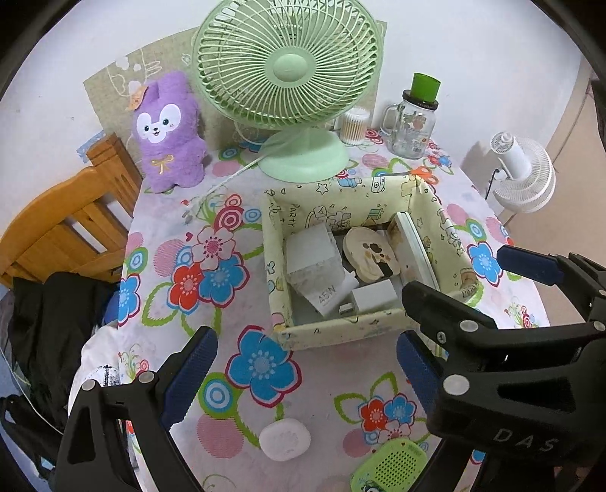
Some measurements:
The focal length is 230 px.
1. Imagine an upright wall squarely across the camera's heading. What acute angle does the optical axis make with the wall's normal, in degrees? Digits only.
57
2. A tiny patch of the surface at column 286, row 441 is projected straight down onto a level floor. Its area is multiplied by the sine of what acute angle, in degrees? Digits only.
89
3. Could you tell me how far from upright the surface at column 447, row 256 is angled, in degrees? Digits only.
5
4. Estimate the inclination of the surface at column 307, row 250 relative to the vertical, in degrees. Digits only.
58
